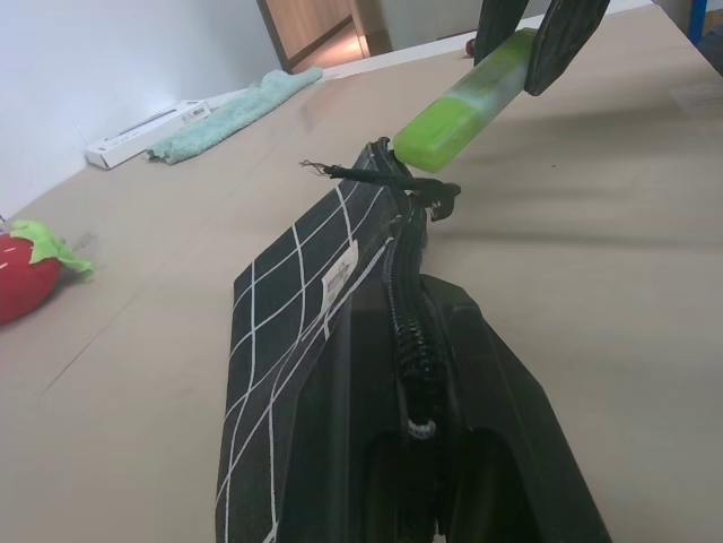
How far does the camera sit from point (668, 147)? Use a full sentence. The picture puts point (668, 147) at a depth of 262 mm.
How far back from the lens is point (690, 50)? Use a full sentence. From the viewpoint of this photo, point (690, 50) is 364 mm away.
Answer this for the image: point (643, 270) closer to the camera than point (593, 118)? Yep.
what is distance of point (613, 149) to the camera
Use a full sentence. Seen from the camera, point (613, 149) lies at a depth of 276 mm.
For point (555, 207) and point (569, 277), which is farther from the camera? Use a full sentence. Comparing point (555, 207) with point (569, 277), the object at greater depth is point (555, 207).
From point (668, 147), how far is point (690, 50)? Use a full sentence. In the real scene, point (668, 147) and point (690, 50) are separated by 176 mm, point to point.
